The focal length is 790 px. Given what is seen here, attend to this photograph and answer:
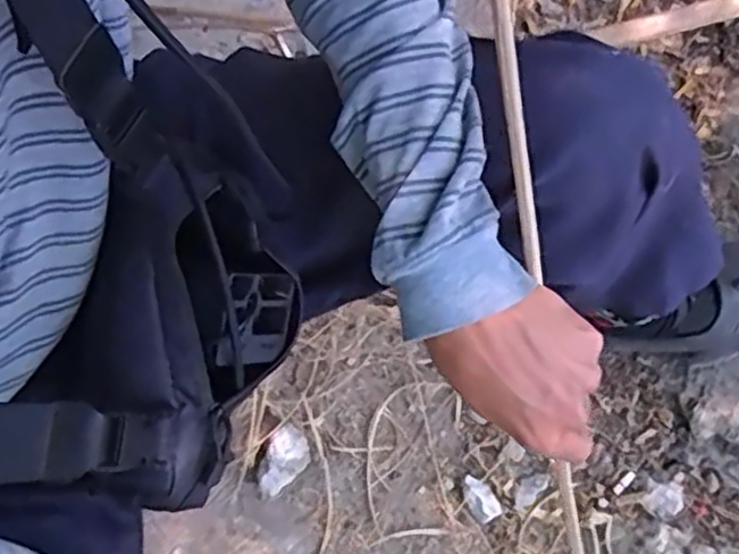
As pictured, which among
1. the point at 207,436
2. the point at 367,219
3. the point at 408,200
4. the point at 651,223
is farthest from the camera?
the point at 367,219

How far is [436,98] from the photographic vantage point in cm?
42.4

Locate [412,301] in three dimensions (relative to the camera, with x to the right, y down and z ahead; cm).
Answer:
(2.3, 1.3, 41.6)

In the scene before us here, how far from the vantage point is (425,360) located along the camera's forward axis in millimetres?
957

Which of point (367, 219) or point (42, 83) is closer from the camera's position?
point (42, 83)

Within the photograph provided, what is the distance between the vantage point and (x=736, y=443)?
877 millimetres

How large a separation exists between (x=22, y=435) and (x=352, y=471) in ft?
1.999

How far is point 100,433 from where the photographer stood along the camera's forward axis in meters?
0.410

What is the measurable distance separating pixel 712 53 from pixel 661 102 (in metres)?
0.758

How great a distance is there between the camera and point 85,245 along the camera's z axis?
495 mm

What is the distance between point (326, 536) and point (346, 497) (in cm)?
4.9

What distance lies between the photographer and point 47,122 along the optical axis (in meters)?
0.442

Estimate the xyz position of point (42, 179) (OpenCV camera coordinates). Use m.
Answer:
(-0.192, -0.057, 0.465)

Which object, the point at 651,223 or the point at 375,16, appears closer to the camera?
the point at 375,16

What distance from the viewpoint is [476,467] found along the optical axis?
0.924 metres

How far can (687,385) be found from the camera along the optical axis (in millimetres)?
917

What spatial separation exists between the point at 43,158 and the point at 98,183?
3.3cm

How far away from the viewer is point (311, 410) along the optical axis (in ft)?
3.081

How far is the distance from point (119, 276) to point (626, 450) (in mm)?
668

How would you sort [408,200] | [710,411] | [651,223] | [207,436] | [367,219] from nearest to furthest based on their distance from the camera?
[408,200]
[207,436]
[651,223]
[367,219]
[710,411]

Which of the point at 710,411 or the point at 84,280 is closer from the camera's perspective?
the point at 84,280

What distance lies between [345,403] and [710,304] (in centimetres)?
42.9

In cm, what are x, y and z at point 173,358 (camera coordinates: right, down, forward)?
(-11.8, 4.9, 47.5)
